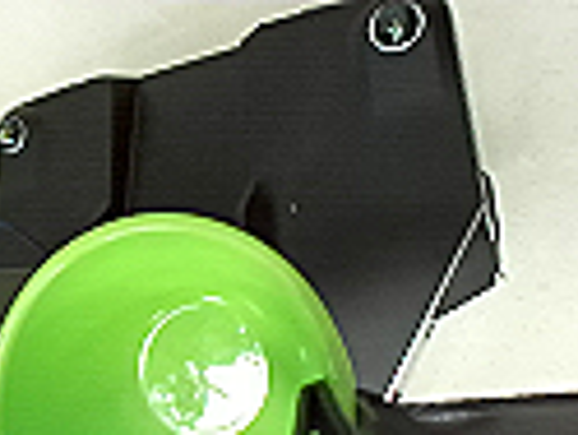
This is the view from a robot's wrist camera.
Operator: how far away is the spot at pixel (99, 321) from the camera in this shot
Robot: 15.8 centimetres.
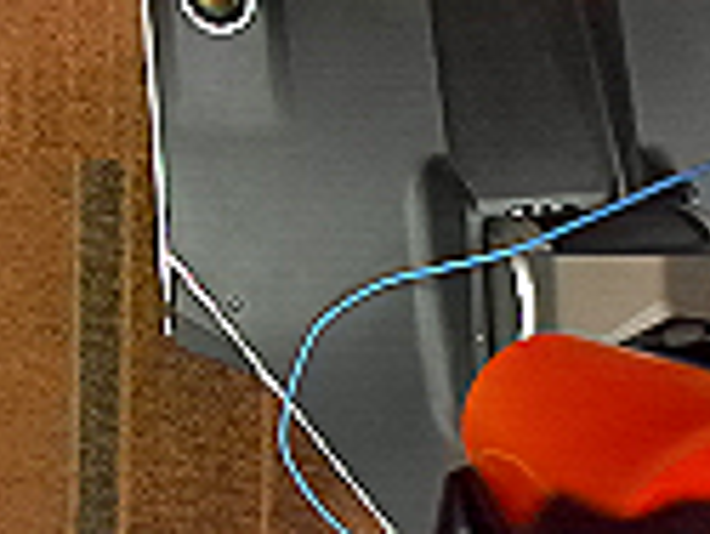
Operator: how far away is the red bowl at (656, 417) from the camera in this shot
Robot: 9.3 centimetres.
